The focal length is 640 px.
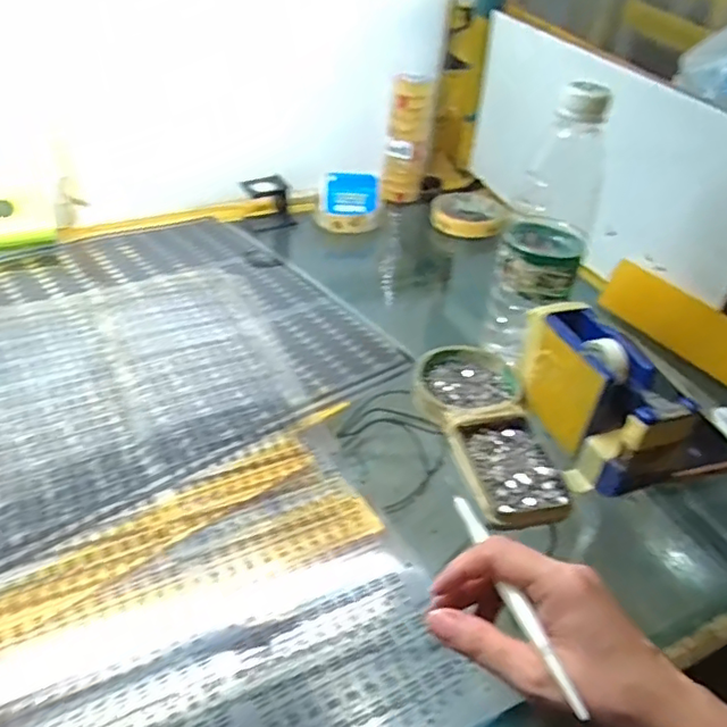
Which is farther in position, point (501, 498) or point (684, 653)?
point (501, 498)

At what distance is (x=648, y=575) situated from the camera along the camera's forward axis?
618mm

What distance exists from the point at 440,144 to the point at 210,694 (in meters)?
0.793

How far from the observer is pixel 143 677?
1.041ft

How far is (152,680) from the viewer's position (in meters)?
0.316

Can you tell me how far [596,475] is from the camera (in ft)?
1.460

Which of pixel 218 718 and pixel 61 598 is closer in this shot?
pixel 218 718

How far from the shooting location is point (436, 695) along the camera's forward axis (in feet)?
1.058

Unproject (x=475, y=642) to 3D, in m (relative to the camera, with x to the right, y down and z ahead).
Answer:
(0.057, 0.142, 0.322)

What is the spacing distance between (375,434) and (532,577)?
39.6cm

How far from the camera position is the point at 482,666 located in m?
0.325

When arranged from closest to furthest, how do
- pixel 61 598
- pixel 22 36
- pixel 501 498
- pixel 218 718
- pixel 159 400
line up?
1. pixel 218 718
2. pixel 61 598
3. pixel 501 498
4. pixel 159 400
5. pixel 22 36

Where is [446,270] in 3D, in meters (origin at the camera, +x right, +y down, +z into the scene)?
(0.131, -0.146, 0.998)

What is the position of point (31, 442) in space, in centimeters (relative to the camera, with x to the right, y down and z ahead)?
(-22.9, 5.5, 43.8)

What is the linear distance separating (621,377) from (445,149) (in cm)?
58.5

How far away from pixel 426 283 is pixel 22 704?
829 millimetres

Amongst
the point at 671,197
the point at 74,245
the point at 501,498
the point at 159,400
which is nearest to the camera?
the point at 501,498

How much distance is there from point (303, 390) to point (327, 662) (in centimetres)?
21.8

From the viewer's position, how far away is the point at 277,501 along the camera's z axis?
0.408 meters

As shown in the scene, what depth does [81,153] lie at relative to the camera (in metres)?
1.080

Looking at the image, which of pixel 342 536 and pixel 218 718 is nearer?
pixel 218 718

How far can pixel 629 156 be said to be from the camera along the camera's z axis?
612mm

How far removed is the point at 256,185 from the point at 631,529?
54.9 centimetres
